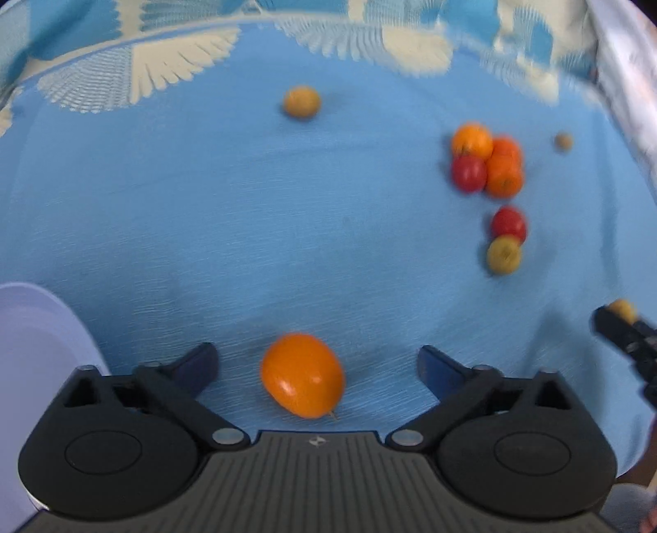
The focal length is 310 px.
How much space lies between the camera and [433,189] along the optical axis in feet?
0.675

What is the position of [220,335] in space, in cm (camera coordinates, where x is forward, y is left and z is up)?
(14.7, 5.1, -3.1)

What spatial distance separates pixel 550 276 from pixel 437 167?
124 mm

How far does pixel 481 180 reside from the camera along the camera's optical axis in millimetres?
202

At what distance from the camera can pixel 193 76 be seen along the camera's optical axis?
0.746ft

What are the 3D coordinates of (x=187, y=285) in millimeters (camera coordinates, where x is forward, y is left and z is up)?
(155, 73, -6)

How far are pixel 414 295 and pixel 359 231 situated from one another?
50 mm

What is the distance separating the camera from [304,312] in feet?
0.517

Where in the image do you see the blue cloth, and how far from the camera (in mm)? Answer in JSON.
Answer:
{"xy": [288, 229], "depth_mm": 176}

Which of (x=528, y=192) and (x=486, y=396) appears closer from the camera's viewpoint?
(x=486, y=396)

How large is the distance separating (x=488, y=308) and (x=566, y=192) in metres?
0.201

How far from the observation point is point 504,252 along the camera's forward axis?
0.175m

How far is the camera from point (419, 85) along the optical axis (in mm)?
261

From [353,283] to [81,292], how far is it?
6.46 inches

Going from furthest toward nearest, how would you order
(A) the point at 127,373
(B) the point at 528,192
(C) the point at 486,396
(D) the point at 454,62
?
(D) the point at 454,62, (B) the point at 528,192, (A) the point at 127,373, (C) the point at 486,396

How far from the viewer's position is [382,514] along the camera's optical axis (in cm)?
3.9

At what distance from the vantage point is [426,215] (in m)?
0.195

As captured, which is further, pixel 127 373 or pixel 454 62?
pixel 454 62
